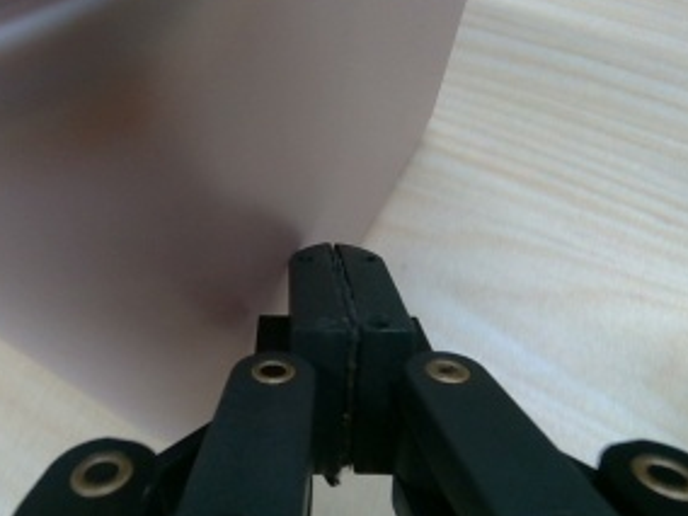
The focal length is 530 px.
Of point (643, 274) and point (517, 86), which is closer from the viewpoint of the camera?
point (643, 274)

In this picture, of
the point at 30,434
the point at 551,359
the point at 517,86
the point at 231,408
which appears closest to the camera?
the point at 231,408

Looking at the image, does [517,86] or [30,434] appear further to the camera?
[517,86]

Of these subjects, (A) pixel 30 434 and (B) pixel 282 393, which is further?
(A) pixel 30 434

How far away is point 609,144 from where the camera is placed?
0.202 meters

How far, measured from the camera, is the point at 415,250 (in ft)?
0.571

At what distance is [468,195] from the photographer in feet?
0.612

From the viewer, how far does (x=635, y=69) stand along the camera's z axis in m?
0.223

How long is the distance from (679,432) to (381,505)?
3.26 inches

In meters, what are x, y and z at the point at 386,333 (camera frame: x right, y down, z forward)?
(0.006, 0.011, 0.079)

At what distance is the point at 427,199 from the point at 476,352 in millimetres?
55

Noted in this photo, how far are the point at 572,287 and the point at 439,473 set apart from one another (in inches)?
4.89

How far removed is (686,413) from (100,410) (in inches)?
6.31

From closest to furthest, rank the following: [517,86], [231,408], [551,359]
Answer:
[231,408] < [551,359] < [517,86]

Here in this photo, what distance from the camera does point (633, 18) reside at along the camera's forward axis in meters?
0.240

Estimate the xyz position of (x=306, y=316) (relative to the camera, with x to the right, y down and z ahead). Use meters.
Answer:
(-0.006, 0.009, 0.082)

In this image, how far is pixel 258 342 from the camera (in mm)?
86

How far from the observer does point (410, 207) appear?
183 mm

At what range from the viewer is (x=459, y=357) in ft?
0.256

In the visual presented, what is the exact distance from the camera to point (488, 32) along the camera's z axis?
0.757ft

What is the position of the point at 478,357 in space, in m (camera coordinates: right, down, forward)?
(0.038, 0.029, 0.157)

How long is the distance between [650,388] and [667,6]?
18.0cm

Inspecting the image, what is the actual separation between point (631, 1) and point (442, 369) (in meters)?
0.240
